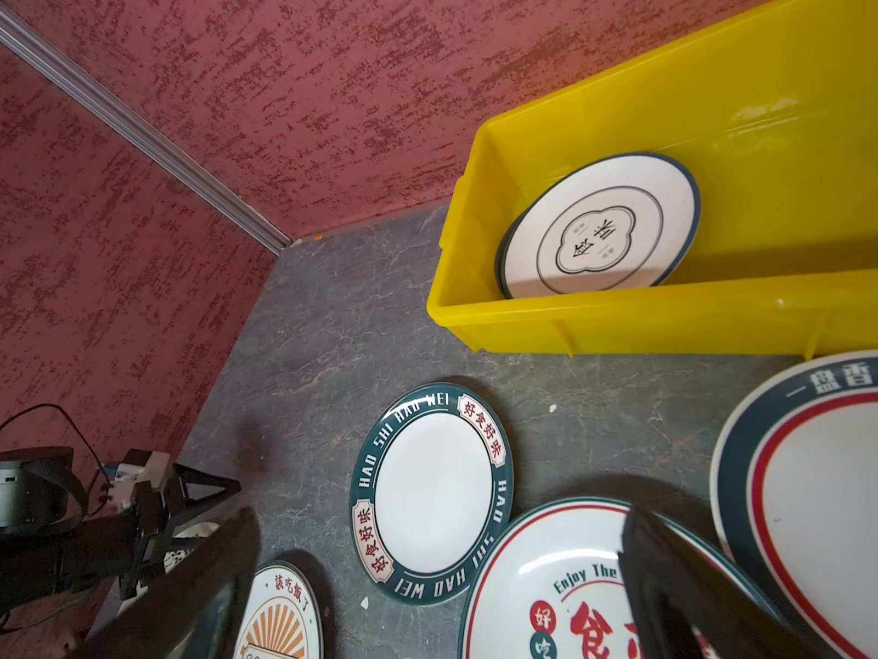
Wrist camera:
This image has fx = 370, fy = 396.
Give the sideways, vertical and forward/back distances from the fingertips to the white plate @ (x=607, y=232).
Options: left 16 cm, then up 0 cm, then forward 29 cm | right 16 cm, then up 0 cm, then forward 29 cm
right 16 cm, then up 0 cm, then forward 29 cm
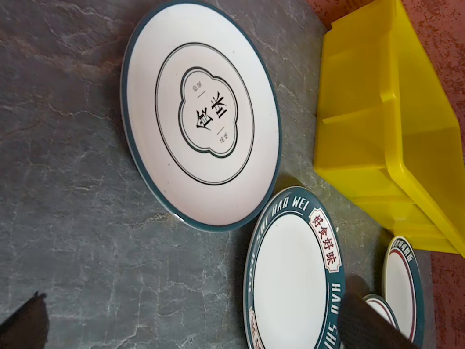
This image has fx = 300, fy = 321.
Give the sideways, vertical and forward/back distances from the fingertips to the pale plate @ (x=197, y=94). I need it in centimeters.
Right 0 cm, then up 1 cm, then forward 18 cm.
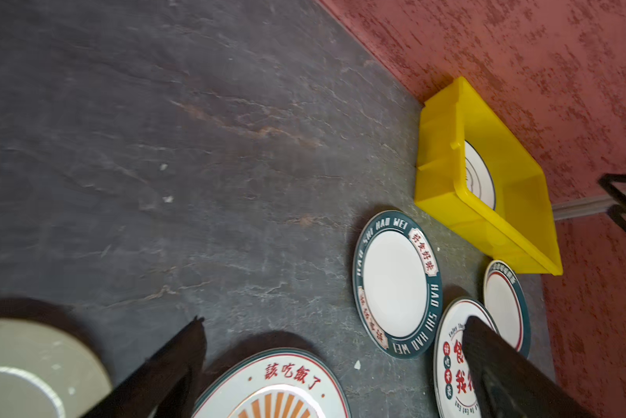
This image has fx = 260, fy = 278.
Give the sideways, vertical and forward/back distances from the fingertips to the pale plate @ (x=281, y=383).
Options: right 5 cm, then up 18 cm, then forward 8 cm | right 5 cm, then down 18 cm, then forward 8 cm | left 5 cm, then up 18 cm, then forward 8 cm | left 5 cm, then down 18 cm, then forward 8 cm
left 5 cm, then down 18 cm, then forward 8 cm
